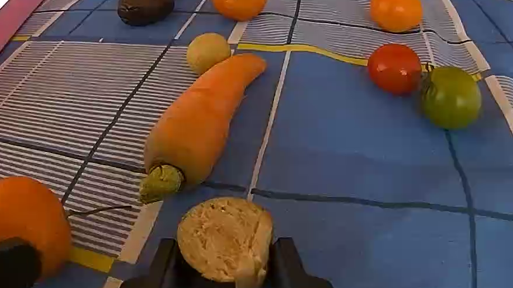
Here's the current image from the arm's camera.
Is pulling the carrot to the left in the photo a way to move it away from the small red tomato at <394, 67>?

Yes

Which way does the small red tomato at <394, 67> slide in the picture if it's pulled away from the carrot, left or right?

Right

